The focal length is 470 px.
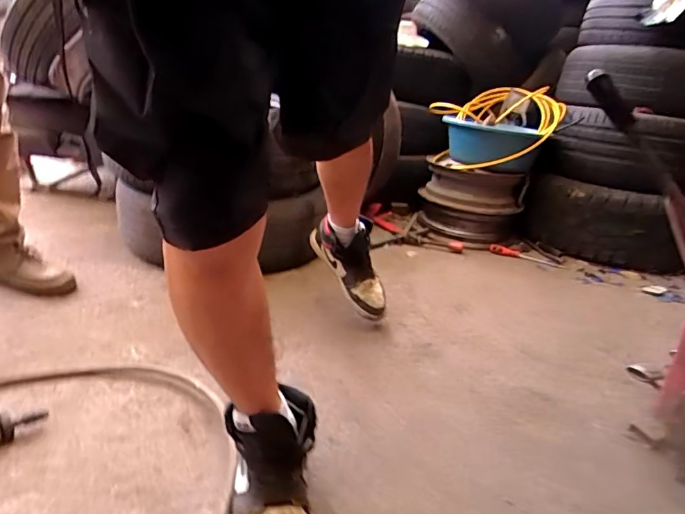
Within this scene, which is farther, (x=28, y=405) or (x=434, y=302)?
(x=434, y=302)

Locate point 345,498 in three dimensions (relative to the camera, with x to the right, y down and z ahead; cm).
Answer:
(0.5, 34.4, 67.3)

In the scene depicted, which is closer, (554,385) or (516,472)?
(516,472)

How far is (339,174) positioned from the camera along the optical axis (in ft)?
3.041

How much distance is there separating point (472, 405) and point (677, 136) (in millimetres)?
1167

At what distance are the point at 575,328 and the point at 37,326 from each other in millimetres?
1314

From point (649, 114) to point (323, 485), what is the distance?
1523mm

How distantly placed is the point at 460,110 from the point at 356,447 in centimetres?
145.9

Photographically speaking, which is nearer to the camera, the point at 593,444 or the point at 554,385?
the point at 593,444

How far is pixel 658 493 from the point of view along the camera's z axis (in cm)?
74.6

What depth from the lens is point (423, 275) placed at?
1.477m

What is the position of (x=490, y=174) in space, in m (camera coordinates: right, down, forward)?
(0.505, -0.281, 1.615)

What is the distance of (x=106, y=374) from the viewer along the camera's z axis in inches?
34.41

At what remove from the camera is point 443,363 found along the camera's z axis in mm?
1011

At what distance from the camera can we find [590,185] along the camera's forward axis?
1.567 metres

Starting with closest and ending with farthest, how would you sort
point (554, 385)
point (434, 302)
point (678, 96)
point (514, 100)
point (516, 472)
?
1. point (516, 472)
2. point (554, 385)
3. point (434, 302)
4. point (678, 96)
5. point (514, 100)

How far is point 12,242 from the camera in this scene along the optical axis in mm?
1153

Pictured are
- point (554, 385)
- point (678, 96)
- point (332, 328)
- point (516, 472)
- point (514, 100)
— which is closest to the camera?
point (516, 472)

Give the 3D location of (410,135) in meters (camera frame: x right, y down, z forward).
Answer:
(0.277, -0.495, 1.924)

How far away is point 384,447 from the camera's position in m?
0.767

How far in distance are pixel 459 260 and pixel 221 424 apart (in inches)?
43.33

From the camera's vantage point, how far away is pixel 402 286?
1.370 m

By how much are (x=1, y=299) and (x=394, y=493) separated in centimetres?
96.5
